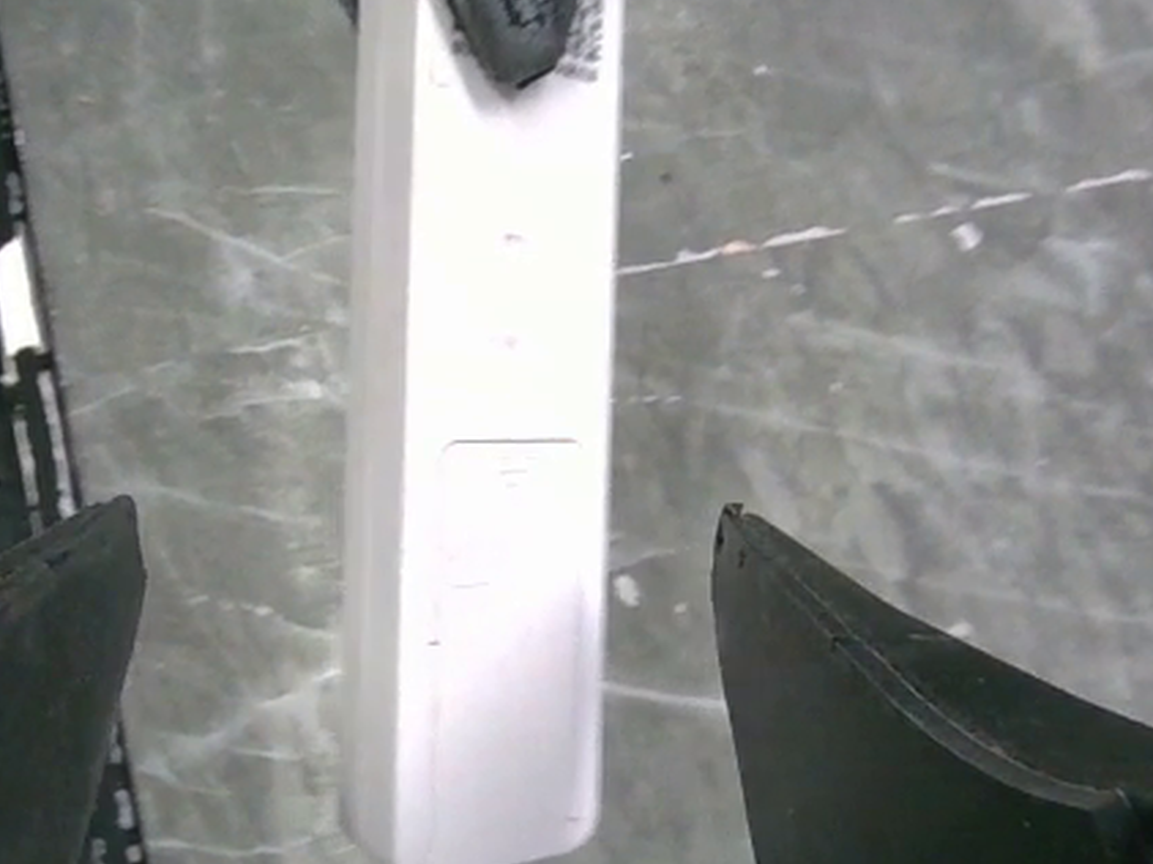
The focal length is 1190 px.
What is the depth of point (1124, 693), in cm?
32.9
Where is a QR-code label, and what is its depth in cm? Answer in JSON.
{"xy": [586, 39], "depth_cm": 17.2}
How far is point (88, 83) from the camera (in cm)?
31.5
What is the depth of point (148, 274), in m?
0.311
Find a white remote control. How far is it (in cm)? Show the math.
Pixel: (490, 168)
Opposite edges: (351, 365), (611, 372)
Apparent size = sqrt((611 - 351)**2 + (372 - 365)**2) = 260 px
Actual size ~ 3.8 cm
Distance from the camera = focal length * actual size / apparent size = 1190 * 3.8 / 260 = 17.4 cm
